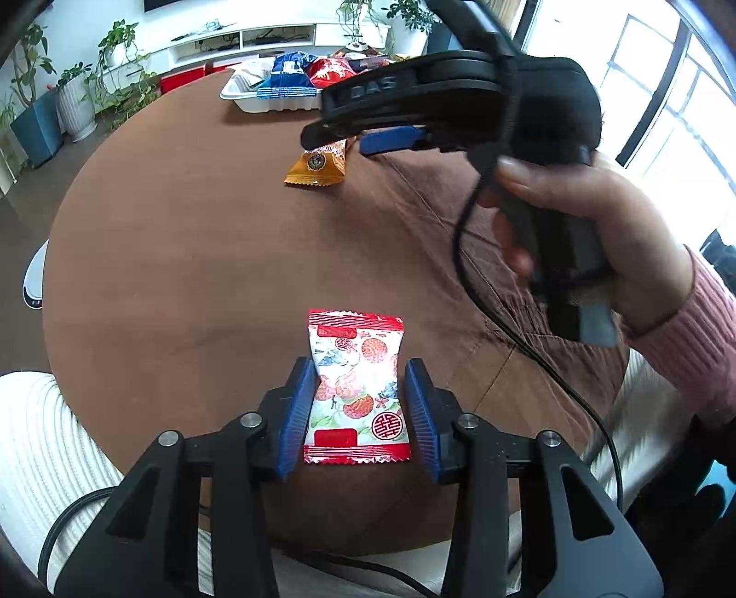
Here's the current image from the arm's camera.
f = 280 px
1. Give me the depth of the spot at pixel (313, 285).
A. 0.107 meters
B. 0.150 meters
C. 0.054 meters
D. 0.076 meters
B. 0.150 meters
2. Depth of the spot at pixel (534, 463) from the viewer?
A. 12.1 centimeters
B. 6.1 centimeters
B. 6.1 centimeters
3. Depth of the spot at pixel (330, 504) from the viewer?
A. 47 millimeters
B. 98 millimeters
B. 98 millimeters
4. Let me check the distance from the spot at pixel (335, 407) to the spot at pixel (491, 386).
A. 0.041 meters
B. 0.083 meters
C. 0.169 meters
B. 0.083 meters
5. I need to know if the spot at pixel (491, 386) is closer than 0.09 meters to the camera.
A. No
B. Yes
A. No
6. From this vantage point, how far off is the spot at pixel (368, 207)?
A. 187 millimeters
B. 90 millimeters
A. 187 millimeters
